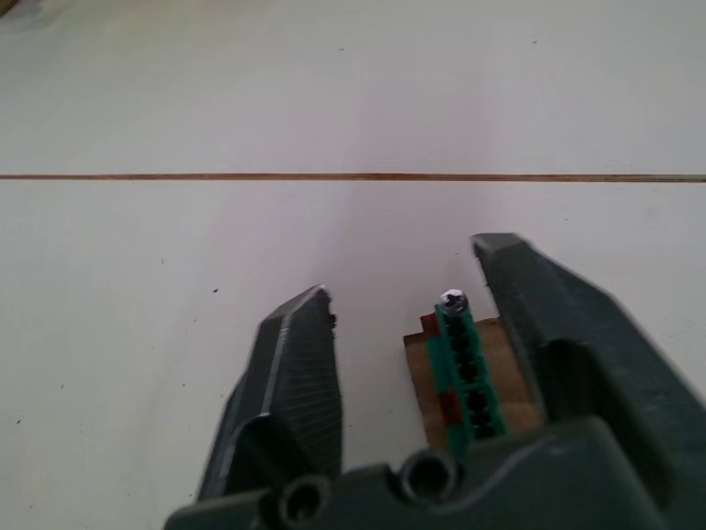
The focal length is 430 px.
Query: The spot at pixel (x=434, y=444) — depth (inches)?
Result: ~4 in
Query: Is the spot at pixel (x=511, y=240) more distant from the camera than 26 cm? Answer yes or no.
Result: no
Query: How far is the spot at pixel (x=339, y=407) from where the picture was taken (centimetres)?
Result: ~9 cm
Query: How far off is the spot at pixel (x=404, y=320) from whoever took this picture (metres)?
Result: ~0.11 m
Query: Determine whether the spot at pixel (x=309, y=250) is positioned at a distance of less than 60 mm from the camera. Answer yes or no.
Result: no
